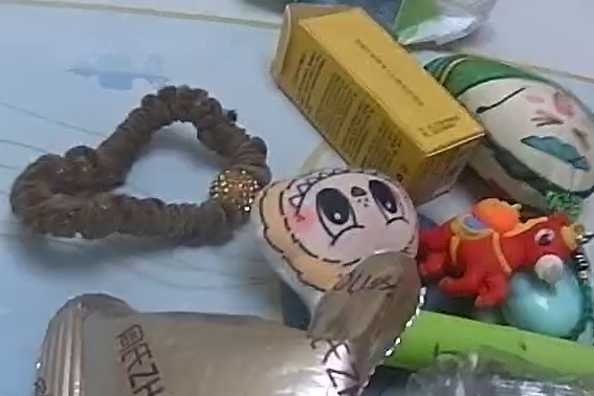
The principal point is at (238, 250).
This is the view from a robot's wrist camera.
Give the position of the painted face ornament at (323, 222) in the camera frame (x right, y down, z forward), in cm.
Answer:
[2.8, -0.8, 20.9]
